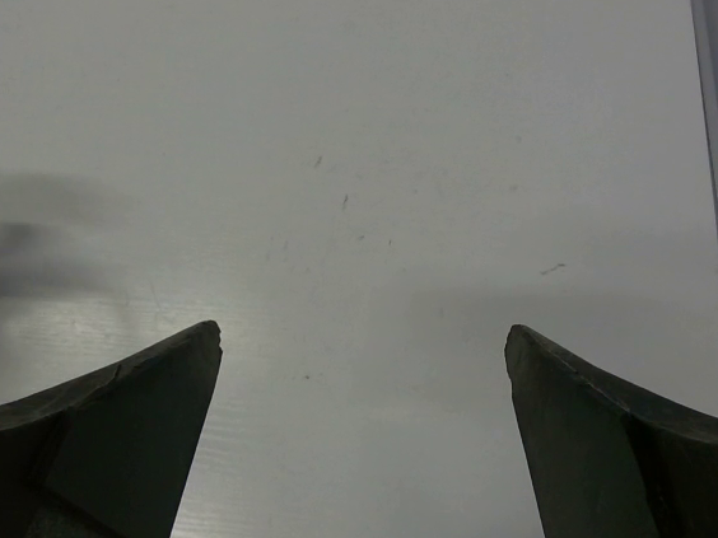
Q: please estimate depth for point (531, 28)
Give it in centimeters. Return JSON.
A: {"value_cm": 38.4}
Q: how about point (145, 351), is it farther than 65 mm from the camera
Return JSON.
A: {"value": true}
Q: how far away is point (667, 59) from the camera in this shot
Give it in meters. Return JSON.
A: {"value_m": 0.376}
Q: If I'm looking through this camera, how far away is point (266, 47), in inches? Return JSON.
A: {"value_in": 15.0}
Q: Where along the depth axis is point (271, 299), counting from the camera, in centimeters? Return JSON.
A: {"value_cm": 32.9}
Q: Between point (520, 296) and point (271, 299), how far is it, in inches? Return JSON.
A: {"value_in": 6.4}
